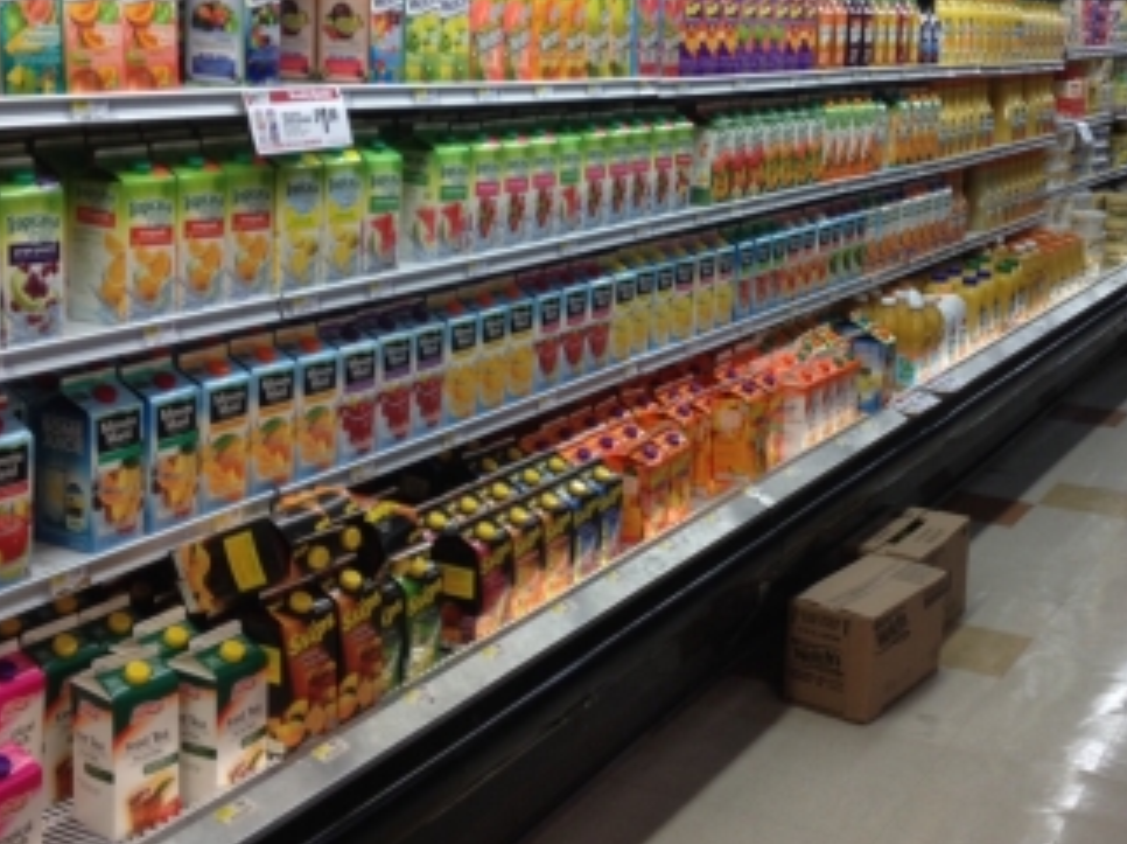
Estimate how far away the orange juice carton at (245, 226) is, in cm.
255.5
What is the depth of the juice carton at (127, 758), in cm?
224.2
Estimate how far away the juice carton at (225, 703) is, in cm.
235.4
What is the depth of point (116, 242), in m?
2.334
